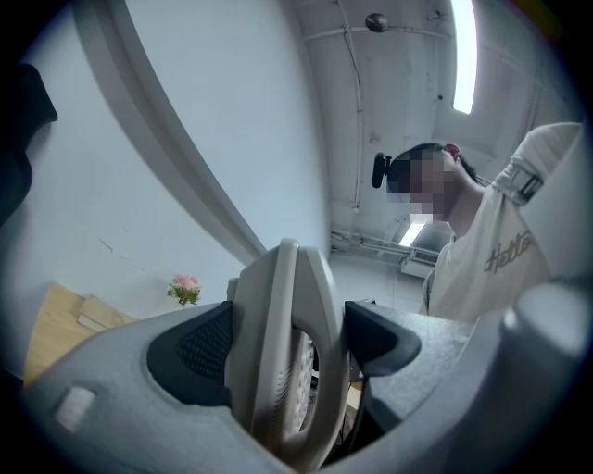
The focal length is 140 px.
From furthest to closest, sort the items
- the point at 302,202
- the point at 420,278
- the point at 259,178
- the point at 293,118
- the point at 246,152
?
the point at 420,278 > the point at 302,202 > the point at 293,118 > the point at 259,178 > the point at 246,152

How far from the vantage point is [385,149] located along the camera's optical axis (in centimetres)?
149.4

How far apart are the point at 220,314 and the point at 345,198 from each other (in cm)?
235.3

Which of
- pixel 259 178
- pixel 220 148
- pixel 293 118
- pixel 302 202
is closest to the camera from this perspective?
pixel 220 148

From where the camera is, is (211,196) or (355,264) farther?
(355,264)

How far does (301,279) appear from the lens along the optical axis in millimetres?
80

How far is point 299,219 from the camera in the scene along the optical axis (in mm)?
1375

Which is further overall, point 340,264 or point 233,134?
point 340,264

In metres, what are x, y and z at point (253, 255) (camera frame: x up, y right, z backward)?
(-0.162, -0.339, -1.097)

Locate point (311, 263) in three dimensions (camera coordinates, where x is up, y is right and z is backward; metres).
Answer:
(-0.017, 0.010, -0.083)

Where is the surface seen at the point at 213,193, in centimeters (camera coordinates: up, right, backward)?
(22.7, -43.1, -66.1)

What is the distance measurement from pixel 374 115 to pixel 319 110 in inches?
26.61

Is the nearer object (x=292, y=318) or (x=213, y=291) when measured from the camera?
(x=292, y=318)

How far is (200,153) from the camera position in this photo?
0.445 metres

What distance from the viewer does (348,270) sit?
9.738 feet

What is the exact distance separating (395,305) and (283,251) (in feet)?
10.856

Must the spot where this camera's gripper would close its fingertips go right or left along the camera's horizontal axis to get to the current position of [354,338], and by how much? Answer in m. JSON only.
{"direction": "right", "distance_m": 0.026}

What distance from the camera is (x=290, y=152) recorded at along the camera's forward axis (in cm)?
101.3

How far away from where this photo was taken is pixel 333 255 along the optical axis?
3.265 metres

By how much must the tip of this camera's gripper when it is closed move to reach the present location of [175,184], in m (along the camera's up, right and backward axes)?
(0.291, -0.561, -0.399)

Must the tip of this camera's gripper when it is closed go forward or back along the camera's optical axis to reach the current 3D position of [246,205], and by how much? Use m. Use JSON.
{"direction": "forward", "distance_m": 0.627}

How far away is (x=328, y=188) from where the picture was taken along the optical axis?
212.8 centimetres

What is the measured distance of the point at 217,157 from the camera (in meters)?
0.516

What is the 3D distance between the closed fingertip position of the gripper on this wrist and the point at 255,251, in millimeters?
1052

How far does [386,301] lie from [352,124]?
122.06 inches

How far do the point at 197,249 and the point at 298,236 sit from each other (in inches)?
37.04

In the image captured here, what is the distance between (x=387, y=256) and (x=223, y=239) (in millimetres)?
3219
